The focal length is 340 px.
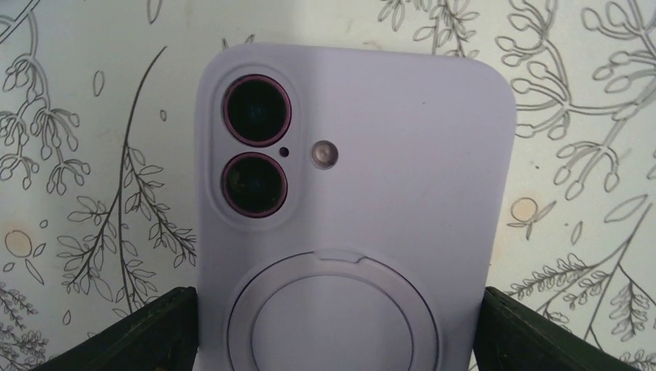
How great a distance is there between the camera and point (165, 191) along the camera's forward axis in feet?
0.315

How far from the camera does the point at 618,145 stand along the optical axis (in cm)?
8.5

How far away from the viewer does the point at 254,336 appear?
84 millimetres

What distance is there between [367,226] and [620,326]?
0.082m

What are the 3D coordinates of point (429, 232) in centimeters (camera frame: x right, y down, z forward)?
(2.4, 1.1, 7.9)

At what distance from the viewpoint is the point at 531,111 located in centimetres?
8.4

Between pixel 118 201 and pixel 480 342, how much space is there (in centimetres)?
10.9

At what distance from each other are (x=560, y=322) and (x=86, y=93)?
14.9 centimetres

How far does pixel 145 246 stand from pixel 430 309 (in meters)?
0.084

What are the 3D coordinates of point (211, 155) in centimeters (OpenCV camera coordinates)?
(-2.7, -0.7, 7.8)

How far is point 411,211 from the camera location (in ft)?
0.256

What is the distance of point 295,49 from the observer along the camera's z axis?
0.240 ft

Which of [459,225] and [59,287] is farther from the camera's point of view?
[59,287]

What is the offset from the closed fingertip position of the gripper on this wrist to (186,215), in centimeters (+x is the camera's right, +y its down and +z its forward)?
(-4.3, -2.5, 0.2)

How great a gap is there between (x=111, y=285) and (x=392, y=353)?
88mm

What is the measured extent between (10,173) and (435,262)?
0.407 ft

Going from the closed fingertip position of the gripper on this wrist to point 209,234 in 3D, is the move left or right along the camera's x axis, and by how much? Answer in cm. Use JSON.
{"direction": "left", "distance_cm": 3.1}

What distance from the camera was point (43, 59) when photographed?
0.091m

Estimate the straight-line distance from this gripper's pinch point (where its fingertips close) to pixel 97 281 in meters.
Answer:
0.076

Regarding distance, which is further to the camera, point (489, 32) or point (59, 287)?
point (59, 287)

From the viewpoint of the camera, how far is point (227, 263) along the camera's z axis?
3.24 inches

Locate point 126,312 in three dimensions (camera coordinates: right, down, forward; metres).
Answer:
(-0.065, 0.041, 0.106)

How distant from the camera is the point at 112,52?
89 mm
